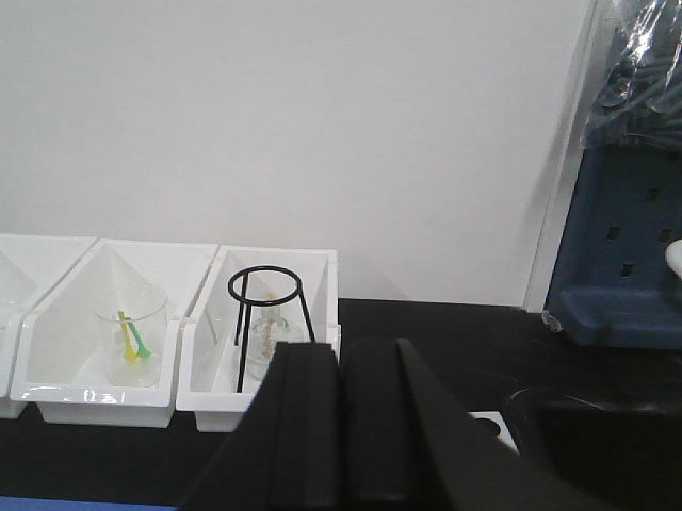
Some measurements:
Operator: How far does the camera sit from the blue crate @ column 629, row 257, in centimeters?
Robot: It's 74.0 centimeters away.
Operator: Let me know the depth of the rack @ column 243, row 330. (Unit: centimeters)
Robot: Its depth is about 55.7 centimeters.
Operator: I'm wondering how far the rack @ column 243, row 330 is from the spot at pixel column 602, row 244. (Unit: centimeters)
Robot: The distance is about 50.6 centimeters.
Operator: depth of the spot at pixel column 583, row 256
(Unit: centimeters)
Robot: That's 73.9 centimeters.
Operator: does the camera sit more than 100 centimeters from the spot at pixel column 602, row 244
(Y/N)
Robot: N
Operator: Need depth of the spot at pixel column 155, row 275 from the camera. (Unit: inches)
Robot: That's 27.8 inches.
